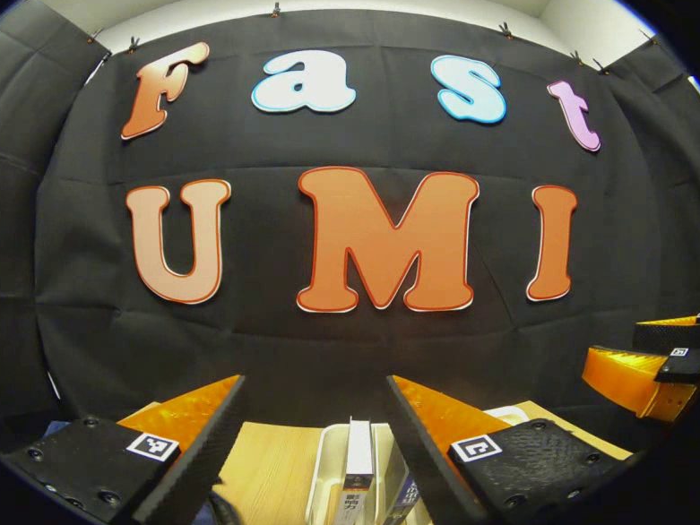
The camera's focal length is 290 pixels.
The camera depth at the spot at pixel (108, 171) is 55.1 cm.
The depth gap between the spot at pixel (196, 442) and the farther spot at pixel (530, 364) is 55.9 cm.
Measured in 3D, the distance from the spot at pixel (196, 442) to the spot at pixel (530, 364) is 82.2 cm.
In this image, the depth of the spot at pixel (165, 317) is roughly 59.5 cm.
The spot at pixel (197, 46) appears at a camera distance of 52.7 cm.
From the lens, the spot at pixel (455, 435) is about 8.2 cm away.
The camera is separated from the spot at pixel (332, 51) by 54.3 cm.
